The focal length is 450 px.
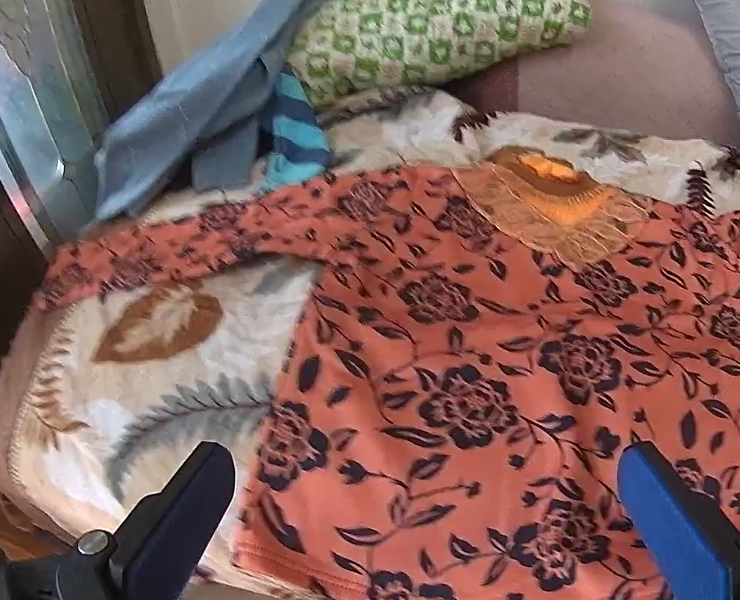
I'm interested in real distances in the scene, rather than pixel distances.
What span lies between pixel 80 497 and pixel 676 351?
22.47 inches

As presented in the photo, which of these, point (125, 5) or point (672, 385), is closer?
point (672, 385)

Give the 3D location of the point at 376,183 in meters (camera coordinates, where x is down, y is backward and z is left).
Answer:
(-0.144, -0.544, -0.006)

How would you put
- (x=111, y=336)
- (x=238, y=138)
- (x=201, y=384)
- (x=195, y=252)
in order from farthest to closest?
(x=238, y=138) > (x=195, y=252) > (x=111, y=336) > (x=201, y=384)

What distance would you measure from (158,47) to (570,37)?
3.491ft

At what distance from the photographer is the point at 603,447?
0.297 m

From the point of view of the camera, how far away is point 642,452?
91 mm

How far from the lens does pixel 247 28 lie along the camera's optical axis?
610 millimetres

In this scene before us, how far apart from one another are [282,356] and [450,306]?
16.2 cm

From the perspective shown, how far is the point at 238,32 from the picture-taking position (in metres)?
0.612

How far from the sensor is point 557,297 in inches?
16.15

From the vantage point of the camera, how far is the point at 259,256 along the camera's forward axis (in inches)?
19.56

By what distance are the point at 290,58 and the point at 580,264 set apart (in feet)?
1.746

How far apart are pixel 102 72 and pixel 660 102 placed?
4.078 ft

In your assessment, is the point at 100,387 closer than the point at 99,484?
No

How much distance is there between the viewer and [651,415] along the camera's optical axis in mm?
301

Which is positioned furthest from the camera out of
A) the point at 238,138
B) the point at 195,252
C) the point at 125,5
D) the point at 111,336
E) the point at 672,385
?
the point at 125,5

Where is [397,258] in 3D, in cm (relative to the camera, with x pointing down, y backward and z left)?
(-4.3, -46.7, -2.9)

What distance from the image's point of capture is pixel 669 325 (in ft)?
1.220

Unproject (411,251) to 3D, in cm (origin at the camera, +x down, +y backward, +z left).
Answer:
(-5.1, -47.3, -4.3)

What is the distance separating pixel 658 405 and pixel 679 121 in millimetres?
621

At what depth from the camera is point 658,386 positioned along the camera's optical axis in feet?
1.026

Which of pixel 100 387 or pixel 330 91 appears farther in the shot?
pixel 330 91
